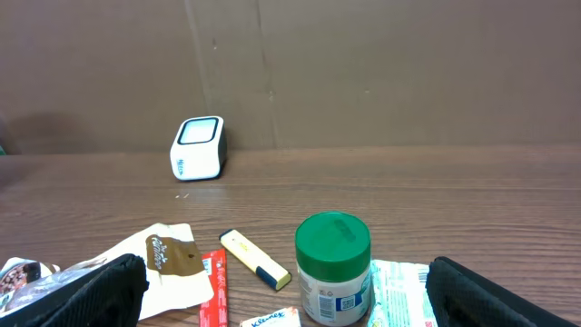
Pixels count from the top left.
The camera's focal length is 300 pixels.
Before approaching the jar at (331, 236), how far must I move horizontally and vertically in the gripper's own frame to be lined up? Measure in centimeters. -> right by 3.7 cm / down by 9.1 cm
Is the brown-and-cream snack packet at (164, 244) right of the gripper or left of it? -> left
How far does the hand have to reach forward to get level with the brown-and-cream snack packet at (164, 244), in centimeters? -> ~20.7 cm
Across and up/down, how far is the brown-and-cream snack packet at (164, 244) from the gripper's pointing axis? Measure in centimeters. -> left by 15.0 cm / down by 16.6 cm
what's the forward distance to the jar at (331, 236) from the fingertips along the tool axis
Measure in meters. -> ~0.131 m
